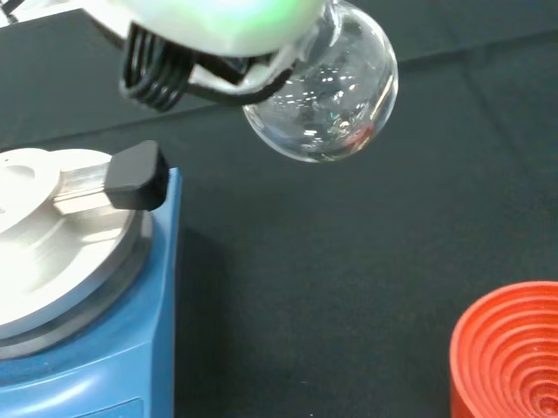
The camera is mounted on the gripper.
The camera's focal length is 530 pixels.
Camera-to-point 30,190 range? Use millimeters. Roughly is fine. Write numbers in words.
two hundred ninety-four millimetres
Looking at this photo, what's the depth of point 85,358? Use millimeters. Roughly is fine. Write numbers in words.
two hundred eighty-three millimetres
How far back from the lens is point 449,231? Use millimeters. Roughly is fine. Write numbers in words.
three hundred seventy-three millimetres
